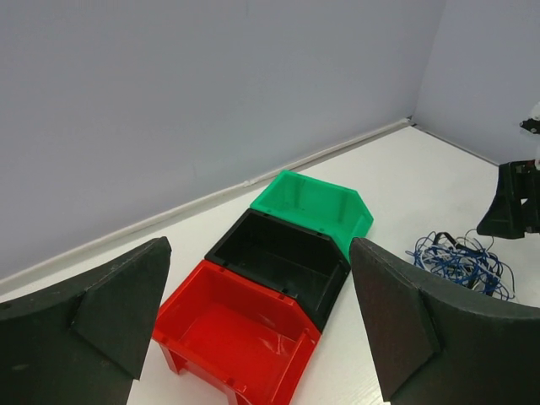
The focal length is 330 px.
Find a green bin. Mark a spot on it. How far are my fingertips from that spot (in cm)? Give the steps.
Where the fingertips would meet: pixel (259, 243), depth ≈ 14.9 cm
Green bin: pixel (329, 208), depth ≈ 59.5 cm
Forward = object depth − fingertip depth = 59.5 − 14.9 = 44.6 cm
Right of the fingertips ≈ 10.8 cm
Down from the fingertips ≈ -1.3 cm
Distance = √(forward² + right² + down²) = √(44.6² + 10.8² + (-1.3)²) = 45.9 cm
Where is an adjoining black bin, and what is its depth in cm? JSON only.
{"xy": [295, 261], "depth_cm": 53.3}
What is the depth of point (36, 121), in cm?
44.1
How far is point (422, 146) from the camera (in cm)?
81.8
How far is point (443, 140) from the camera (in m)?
0.85
